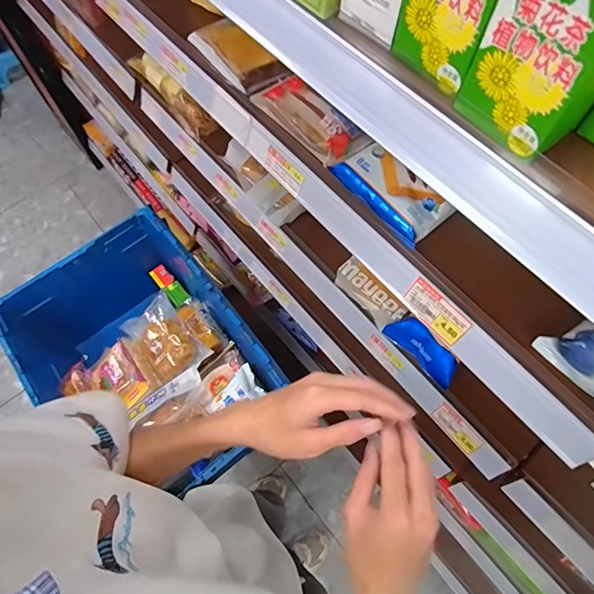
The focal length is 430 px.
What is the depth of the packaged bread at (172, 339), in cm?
90.3
